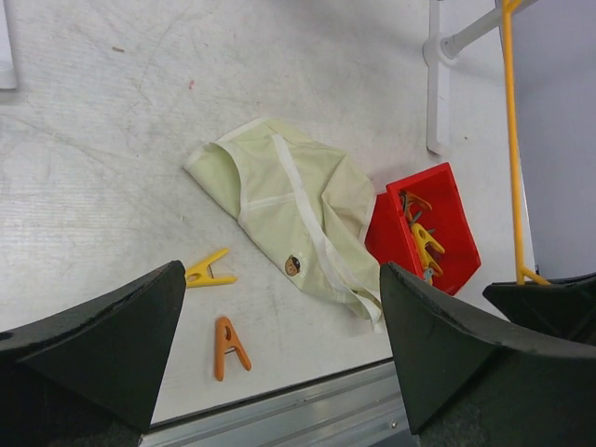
The correct sideways move for the gripper to line up with the yellow clothespin at pixel (199, 275) is to the left.
The gripper backs away from the orange clothespin at pixel (226, 339) by moving to the right.
